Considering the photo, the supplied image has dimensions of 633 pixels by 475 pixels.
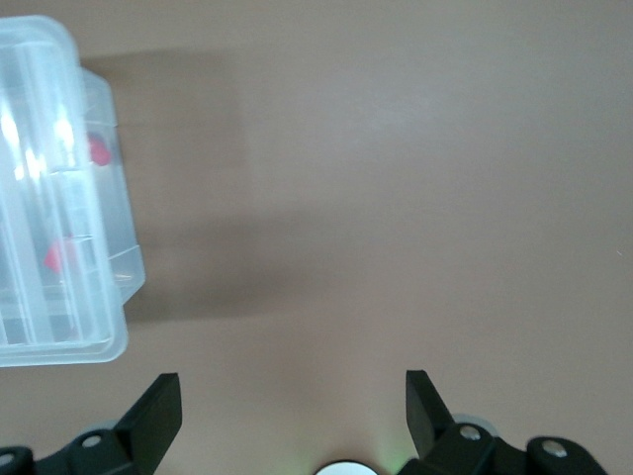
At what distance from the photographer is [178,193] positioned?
60.5 cm

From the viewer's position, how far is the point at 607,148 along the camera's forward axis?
56.9cm

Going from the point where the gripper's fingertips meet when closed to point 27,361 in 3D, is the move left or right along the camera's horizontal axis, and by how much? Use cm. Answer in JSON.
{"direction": "left", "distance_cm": 33.3}

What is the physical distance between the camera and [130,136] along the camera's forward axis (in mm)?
587

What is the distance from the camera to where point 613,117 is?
0.559 m

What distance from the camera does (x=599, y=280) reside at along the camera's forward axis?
0.614 metres

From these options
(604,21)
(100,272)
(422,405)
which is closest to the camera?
(422,405)

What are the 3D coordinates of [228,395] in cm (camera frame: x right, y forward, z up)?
(-16.1, 68.2, -28.0)

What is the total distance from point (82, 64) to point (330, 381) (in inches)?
25.21

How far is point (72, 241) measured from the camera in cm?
43.3

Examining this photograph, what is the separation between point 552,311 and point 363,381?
13.25 inches

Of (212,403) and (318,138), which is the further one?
(212,403)

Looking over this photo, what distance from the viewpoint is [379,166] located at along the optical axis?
1.924ft

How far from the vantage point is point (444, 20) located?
538mm

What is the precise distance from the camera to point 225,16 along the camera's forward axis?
54.7cm

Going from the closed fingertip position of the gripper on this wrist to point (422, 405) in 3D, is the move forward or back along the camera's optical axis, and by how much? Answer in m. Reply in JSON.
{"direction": "back", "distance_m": 0.042}

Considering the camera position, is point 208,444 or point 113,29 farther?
point 208,444

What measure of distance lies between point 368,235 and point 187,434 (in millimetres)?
499

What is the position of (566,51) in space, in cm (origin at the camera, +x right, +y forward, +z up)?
(35.4, 54.2, 26.8)

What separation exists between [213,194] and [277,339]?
266mm

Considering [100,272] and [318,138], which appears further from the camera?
[318,138]

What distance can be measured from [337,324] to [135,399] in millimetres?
396

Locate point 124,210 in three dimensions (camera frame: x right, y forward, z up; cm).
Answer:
(-30.5, 59.5, 4.5)

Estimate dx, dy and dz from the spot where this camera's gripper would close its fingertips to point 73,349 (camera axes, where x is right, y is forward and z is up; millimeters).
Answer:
(-279, 284, -71)

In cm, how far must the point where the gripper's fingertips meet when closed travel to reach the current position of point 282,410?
57.9

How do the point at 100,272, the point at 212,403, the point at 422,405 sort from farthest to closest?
the point at 212,403 > the point at 100,272 > the point at 422,405

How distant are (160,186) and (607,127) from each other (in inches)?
26.98
